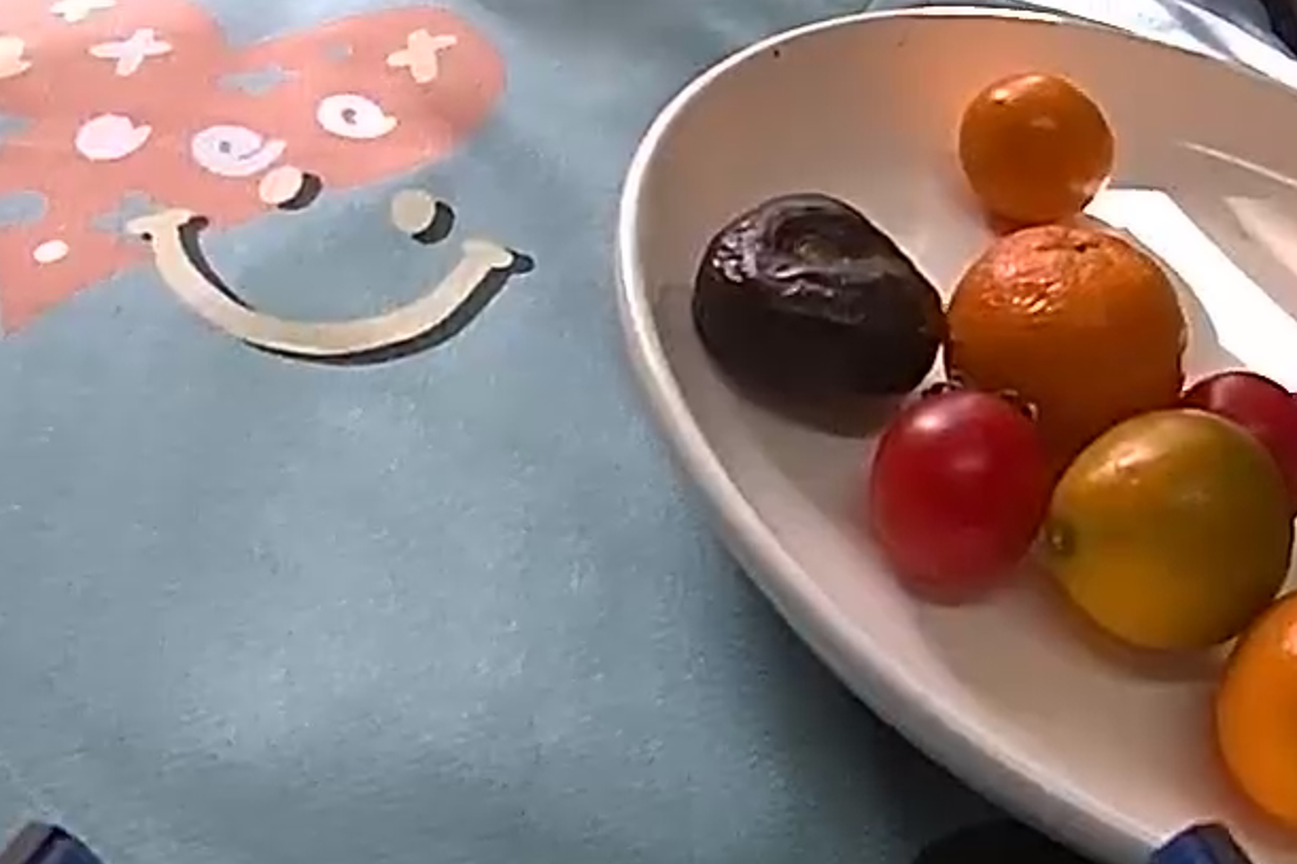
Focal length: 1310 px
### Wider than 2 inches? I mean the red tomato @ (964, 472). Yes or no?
No.

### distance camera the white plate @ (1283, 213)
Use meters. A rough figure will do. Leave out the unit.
0.31

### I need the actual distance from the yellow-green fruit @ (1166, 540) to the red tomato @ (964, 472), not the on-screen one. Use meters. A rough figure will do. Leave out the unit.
0.03

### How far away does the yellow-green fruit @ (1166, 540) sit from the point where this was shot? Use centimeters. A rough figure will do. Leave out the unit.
19

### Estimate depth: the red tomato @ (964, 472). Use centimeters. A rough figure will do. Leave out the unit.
20

